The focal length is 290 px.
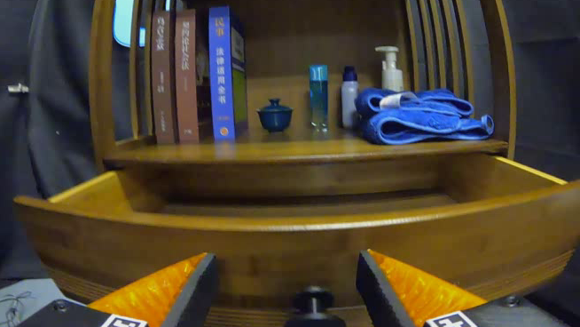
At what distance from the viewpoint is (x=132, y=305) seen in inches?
3.40

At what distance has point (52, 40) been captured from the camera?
0.83 metres

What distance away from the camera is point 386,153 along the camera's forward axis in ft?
1.06

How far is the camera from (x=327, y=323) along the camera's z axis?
124 mm

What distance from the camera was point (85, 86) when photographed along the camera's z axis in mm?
914

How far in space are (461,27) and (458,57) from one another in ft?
0.24

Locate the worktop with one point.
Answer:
(300,149)

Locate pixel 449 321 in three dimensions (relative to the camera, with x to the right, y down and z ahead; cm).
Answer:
(4.8, 5.7, 6.7)

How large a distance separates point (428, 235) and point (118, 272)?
0.21 metres

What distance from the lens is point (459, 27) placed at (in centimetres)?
36.8

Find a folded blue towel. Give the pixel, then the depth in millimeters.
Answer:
[424,115], 341 millimeters

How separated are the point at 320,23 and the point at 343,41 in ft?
0.24

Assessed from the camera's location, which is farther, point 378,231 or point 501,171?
point 501,171

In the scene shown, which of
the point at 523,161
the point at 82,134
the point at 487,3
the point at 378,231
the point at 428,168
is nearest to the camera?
the point at 378,231

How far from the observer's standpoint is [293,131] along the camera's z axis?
1.819ft

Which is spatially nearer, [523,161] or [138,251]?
[138,251]

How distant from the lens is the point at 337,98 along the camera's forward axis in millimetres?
640

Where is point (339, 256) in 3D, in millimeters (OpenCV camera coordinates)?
(28, 60, 155)

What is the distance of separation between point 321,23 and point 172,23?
0.35m
